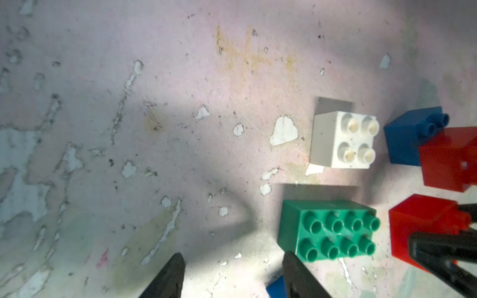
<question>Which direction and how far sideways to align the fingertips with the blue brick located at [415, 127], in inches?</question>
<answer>right by 5.0</answer>
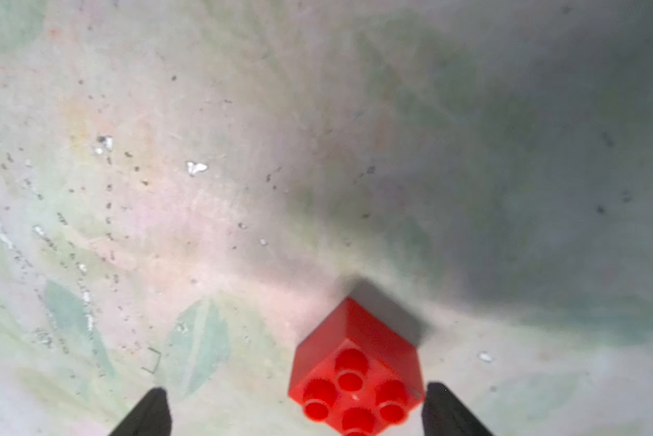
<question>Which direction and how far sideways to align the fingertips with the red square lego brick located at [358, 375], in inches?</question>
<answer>right by 0.9</answer>
